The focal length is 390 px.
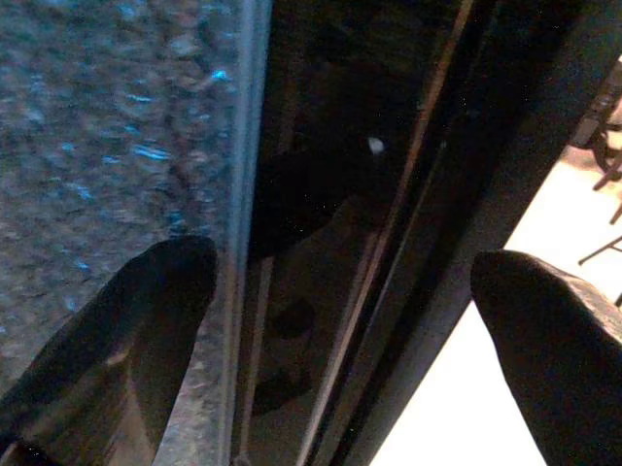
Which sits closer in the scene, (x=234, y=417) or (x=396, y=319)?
(x=396, y=319)

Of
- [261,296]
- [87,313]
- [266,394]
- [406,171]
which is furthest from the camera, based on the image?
[266,394]

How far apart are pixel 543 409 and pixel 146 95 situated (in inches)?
3.68

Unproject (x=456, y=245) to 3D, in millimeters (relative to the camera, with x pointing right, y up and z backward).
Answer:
(39, -4, -105)

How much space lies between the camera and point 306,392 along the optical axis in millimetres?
152

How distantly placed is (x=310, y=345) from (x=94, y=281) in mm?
70

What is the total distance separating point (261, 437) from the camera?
0.183 meters

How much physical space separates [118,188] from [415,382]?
0.387 feet

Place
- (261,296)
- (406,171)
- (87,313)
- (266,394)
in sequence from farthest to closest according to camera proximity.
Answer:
(266,394) → (261,296) → (406,171) → (87,313)

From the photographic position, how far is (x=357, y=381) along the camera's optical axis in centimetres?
15.4

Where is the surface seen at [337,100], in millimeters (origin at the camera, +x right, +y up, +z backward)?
(6, 26, -80)

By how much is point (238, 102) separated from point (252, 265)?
1.83 inches

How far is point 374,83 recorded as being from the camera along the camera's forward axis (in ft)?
0.256

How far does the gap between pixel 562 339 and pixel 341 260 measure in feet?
0.186

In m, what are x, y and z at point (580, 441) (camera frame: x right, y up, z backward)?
(0.043, -0.034, -0.064)

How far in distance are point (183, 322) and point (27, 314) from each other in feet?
0.192

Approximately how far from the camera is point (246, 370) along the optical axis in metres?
0.138

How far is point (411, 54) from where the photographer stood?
0.076 m

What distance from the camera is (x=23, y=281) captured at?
0.105m

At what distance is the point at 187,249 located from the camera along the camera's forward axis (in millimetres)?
80

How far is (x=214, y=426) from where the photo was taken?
158mm

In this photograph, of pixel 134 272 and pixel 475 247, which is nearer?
pixel 134 272

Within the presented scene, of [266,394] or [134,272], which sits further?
[266,394]
